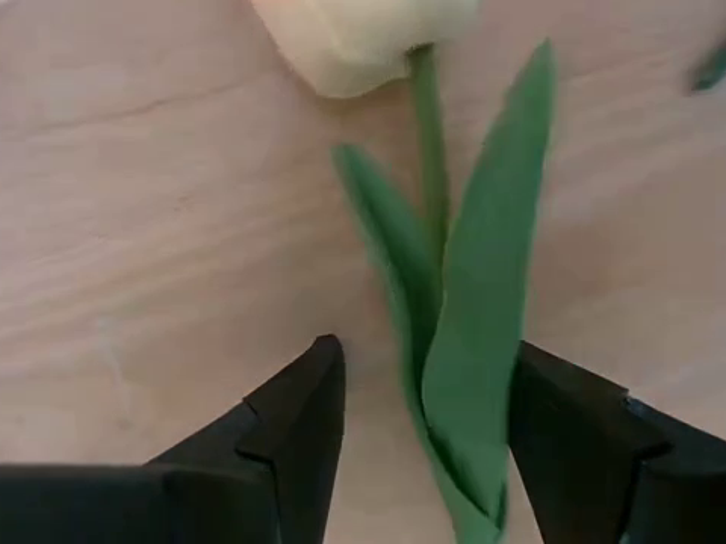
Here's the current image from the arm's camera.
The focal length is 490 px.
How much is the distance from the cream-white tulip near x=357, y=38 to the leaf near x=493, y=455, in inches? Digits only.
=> 3.4
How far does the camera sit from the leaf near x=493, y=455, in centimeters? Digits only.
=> 10.4
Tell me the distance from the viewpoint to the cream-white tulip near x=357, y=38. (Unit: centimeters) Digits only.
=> 8.6
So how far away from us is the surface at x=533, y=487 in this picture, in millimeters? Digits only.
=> 84
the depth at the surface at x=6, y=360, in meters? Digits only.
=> 0.108
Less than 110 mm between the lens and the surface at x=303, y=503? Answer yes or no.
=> yes
